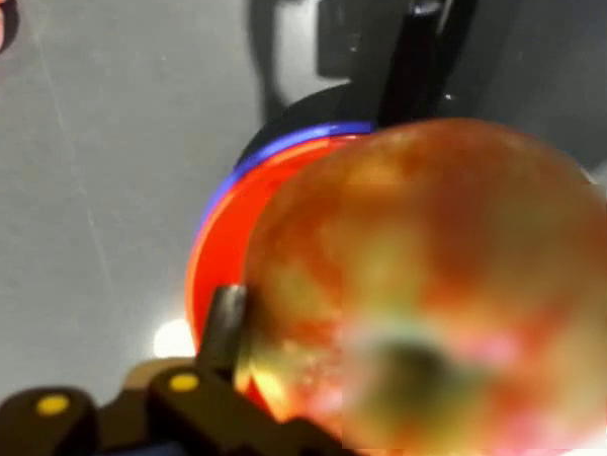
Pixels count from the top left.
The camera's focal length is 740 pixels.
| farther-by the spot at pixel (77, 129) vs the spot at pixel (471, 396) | 7.6 inches |
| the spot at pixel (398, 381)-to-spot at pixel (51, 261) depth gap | 8.8 inches |
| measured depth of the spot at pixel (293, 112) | 12.1 inches |
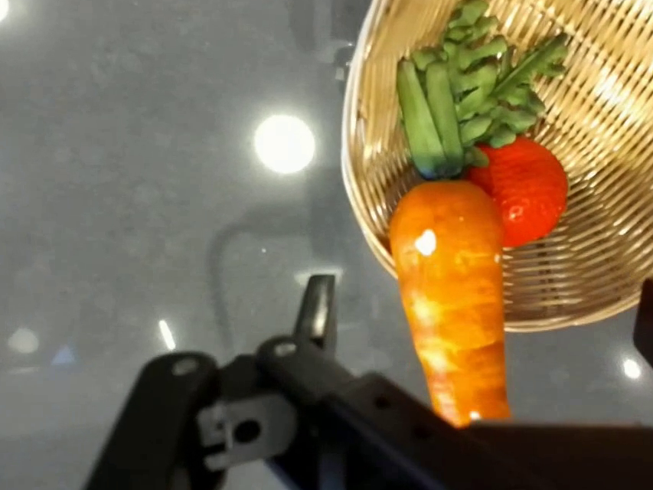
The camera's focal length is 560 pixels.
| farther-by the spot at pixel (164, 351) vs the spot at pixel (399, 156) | 4.2 inches |
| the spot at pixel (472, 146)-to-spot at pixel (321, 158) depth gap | 2.1 inches |
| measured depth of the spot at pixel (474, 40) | 8.4 inches |
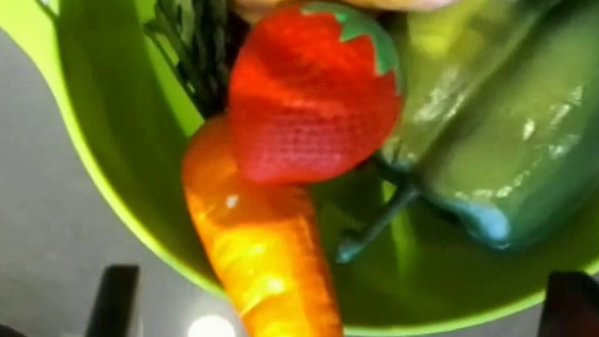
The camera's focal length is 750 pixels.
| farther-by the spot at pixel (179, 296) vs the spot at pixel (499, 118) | 4.9 inches |
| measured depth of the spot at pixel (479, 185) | 8.2 inches |
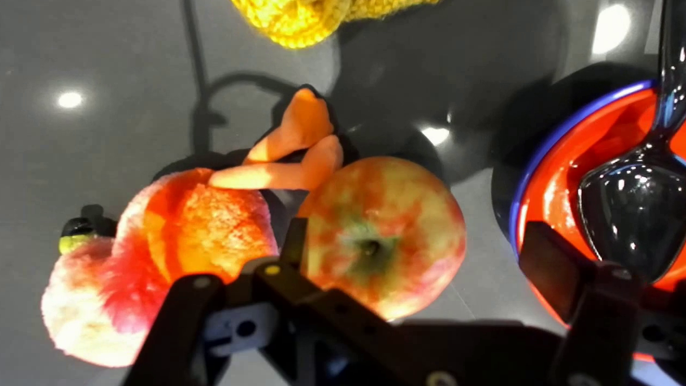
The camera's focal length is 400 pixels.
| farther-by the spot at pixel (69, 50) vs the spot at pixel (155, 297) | 1.4 inches |
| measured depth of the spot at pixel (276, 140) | 9.0 inches |
